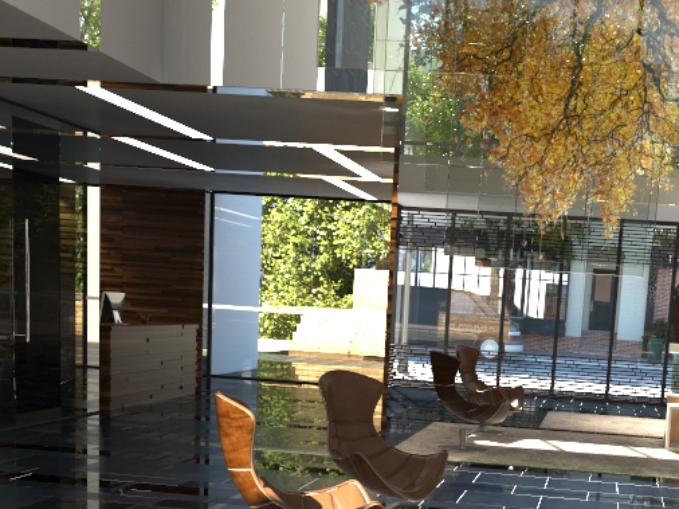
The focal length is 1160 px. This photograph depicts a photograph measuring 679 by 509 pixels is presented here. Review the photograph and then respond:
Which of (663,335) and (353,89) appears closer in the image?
(663,335)

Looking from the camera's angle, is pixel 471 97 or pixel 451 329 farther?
pixel 451 329

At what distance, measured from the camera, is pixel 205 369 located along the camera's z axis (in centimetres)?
1853

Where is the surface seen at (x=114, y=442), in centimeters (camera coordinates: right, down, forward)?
(-193, 161, 1011)

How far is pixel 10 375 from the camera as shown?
34.9ft

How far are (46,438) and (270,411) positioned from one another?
148 inches

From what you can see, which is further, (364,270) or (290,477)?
(364,270)

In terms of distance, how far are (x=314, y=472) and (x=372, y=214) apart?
31.3ft

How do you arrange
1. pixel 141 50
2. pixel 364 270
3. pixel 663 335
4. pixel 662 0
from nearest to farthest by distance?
1. pixel 662 0
2. pixel 663 335
3. pixel 141 50
4. pixel 364 270

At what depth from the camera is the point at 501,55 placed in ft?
25.5

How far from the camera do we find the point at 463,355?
8.66 m

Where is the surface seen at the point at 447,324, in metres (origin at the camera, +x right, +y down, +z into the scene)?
(0.80, 0.51, 8.71)

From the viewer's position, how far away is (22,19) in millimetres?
7465

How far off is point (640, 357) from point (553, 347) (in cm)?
65

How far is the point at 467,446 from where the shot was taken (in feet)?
28.3

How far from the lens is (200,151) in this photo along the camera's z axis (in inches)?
529

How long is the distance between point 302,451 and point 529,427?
2.39 metres

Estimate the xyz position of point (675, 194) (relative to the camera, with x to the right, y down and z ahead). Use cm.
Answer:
(239, -44, 838)

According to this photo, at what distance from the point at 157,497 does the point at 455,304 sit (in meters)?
2.65

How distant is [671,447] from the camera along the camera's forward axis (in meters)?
8.28

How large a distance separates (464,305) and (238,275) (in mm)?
10246

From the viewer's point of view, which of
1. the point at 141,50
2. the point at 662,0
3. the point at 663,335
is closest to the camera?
the point at 662,0

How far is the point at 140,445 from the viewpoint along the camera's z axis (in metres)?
10.0
